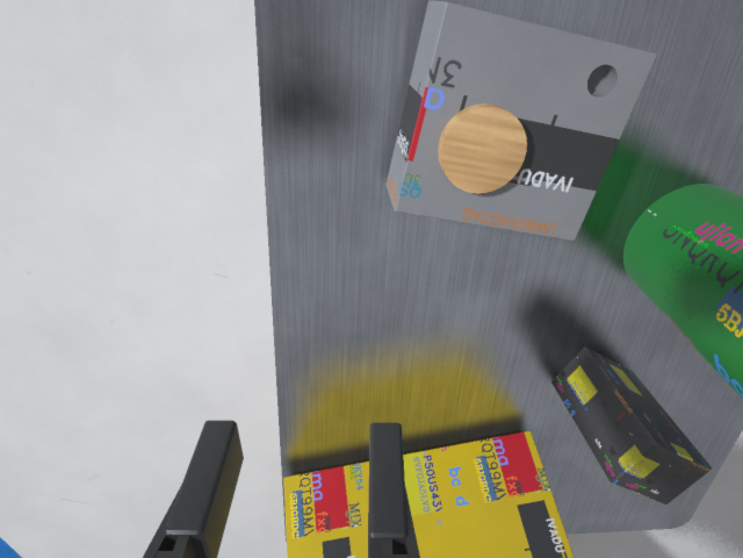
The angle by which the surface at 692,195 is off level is 87°.
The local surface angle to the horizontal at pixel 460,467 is 66°.
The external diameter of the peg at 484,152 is 0.032 metres.
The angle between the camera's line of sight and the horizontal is 60°.
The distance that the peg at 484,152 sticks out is 0.006 metres.
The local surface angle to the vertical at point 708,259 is 3°.
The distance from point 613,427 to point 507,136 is 0.159 metres.
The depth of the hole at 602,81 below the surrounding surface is 0.009 metres.
